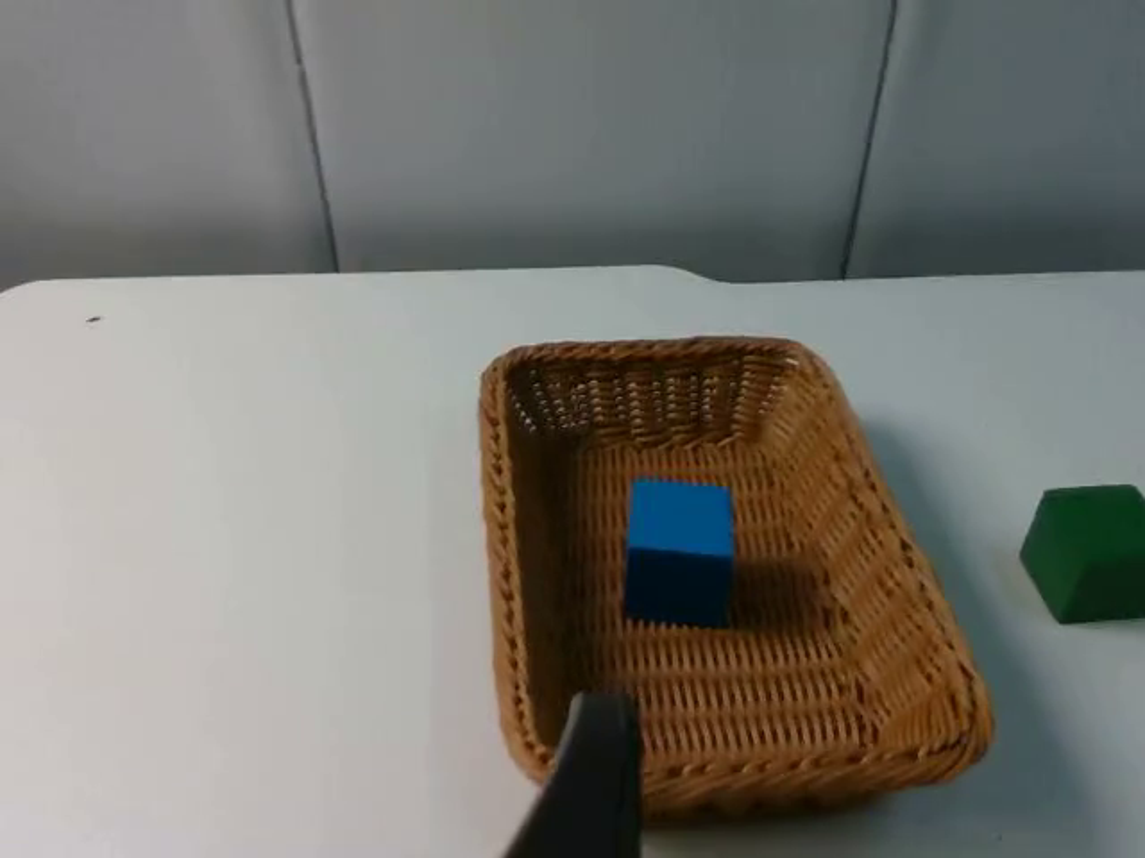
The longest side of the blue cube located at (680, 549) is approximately 7 cm.
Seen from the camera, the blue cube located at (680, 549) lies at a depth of 51 cm.
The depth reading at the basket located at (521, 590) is 49 cm.
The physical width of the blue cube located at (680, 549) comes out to 5 cm.
